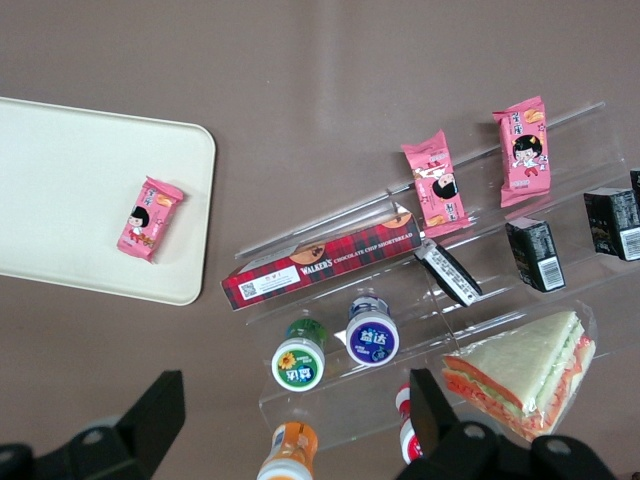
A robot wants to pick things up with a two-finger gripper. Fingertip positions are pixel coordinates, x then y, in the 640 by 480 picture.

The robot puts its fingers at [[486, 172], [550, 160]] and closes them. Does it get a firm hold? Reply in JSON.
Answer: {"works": true}

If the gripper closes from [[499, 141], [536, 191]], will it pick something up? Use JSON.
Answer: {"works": false, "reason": "too_narrow"}

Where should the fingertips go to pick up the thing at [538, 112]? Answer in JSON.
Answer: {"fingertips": [[481, 160], [552, 147]]}

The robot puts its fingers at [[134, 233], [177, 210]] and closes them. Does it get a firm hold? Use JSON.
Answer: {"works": false, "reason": "too_narrow"}

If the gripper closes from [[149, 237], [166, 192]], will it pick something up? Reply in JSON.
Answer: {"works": false, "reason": "too_narrow"}

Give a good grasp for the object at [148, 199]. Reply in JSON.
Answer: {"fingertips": [[129, 210], [183, 228]]}

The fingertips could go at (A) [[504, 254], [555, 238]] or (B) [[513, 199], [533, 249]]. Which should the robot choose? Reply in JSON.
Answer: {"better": "A", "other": "finger_hits_object"}

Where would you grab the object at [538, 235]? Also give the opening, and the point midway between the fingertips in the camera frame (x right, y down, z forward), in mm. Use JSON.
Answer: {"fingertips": [[504, 265], [562, 250]], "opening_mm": 64, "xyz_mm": [232, 19, 426]}

